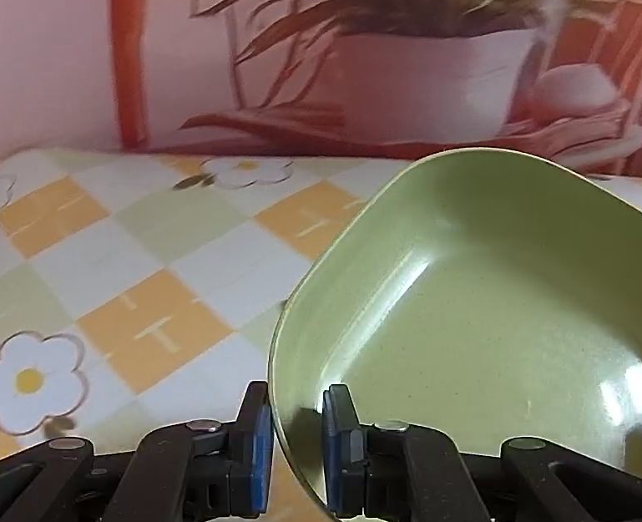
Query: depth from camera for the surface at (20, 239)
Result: Approx. 33.7 centimeters
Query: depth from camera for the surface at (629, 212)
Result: Approx. 19.4 centimeters
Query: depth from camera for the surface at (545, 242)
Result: Approx. 20.7 centimeters
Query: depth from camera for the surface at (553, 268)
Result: Approx. 20.6 centimeters
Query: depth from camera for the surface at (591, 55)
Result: Approx. 41.9 centimeters
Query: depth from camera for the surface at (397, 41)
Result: Approx. 37.4 centimeters
